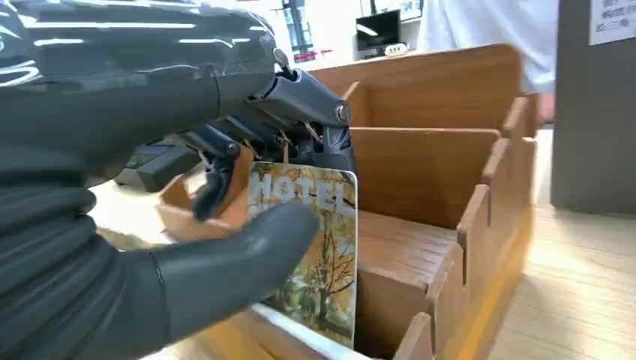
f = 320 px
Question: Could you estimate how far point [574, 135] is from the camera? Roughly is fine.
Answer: 20 cm

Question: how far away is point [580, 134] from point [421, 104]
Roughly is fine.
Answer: 10 cm

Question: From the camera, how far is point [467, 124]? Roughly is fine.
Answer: 19 cm

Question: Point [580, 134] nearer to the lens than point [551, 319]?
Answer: No

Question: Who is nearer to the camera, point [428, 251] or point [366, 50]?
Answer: Point [428, 251]

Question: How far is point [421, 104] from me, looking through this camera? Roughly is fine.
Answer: 20 cm

